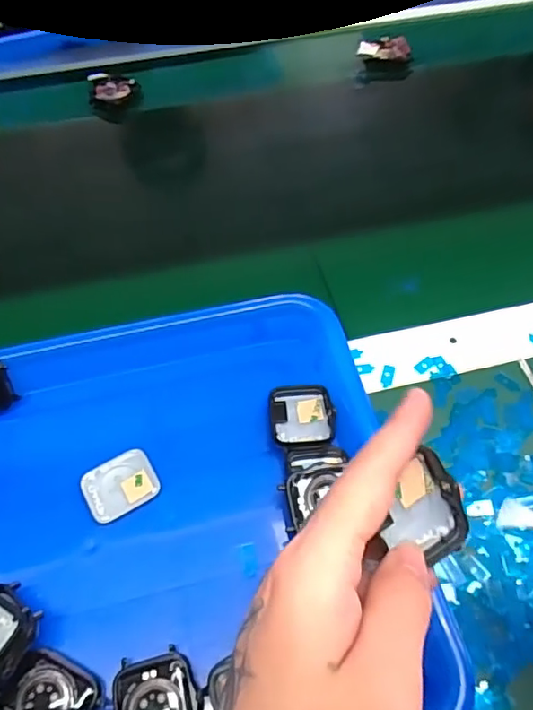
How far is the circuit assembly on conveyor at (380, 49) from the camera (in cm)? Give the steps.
Edges: (356, 51), (411, 51)
Physical span ≈ 5.7 cm
Span in pixels = 411 - 356 = 55 px
Focal length ≈ 550 px
Distance = focal length · physical span / span in pixels = 550 · 5.7 / 55 = 57.0 cm
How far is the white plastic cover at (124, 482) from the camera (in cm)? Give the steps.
Edges: (86, 504), (153, 468)
Physical span ≈ 4.3 cm
Span in pixels = √((153 - 86)² + (504 - 468)²) = 76 px
Distance = focal length · physical span / span in pixels = 550 · 4.3 / 76 = 31.1 cm
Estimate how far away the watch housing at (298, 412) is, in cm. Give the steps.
Edges: (269, 415), (335, 415)
Physical span ≈ 3.9 cm
Span in pixels = 335 - 269 = 66 px
Distance = focal length · physical span / span in pixels = 550 · 3.9 / 66 = 32.5 cm
